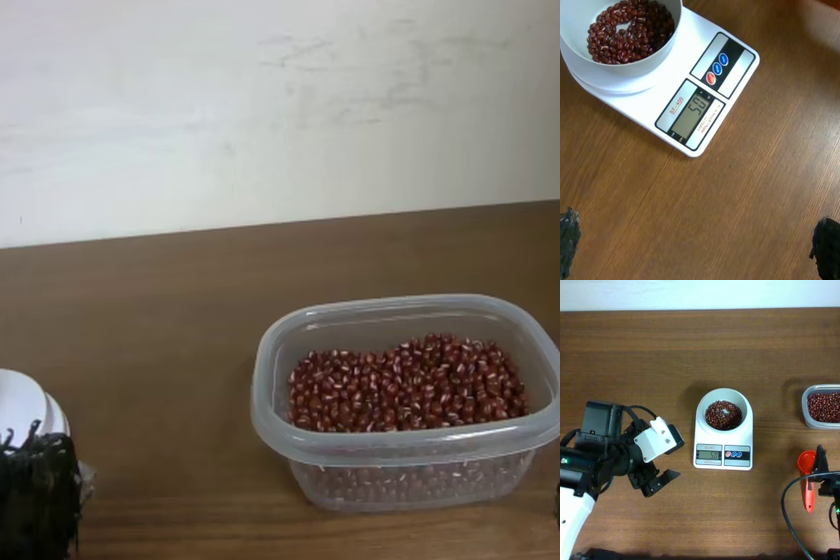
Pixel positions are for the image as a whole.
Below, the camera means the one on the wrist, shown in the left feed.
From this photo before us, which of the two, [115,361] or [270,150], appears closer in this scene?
[115,361]

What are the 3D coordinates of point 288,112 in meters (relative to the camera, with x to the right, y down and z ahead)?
(0.011, -0.187, 0.566)

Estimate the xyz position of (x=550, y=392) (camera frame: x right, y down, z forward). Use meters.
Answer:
(0.136, 0.057, 0.241)

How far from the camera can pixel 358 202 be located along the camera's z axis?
2.015 ft

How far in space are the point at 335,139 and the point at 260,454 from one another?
0.38m

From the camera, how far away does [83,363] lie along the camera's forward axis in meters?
0.43

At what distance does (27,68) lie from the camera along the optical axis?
55.7 centimetres

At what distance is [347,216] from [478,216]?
0.516 ft

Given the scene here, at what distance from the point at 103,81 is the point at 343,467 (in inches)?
19.38

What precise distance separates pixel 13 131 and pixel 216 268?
0.919 feet

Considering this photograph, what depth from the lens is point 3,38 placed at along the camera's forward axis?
1.786ft

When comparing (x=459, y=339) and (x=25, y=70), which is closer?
(x=459, y=339)

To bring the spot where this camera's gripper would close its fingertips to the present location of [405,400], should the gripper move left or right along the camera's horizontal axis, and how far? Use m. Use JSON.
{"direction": "right", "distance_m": 0.063}

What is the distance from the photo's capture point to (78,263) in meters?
0.59

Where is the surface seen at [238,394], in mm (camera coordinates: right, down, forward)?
(-29, 83, 369)

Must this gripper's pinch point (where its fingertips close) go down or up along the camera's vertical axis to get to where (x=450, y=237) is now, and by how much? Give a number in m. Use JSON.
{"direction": "up", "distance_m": 0.082}

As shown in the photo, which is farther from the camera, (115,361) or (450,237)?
(450,237)

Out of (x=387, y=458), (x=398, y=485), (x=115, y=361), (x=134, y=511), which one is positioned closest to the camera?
(x=387, y=458)

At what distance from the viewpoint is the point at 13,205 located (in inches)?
24.93

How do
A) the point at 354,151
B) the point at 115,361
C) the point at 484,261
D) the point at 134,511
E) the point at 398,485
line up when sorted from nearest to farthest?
the point at 398,485
the point at 134,511
the point at 115,361
the point at 484,261
the point at 354,151

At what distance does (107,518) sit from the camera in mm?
293

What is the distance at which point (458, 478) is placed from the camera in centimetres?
24.3

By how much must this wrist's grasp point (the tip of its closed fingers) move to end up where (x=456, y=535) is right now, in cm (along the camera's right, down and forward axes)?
(8.2, 9.7, 15.7)

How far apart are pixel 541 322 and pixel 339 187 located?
0.967 ft

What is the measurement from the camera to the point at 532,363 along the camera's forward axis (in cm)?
26.4

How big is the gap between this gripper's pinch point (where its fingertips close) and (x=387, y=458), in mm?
138

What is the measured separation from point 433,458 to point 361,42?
454mm
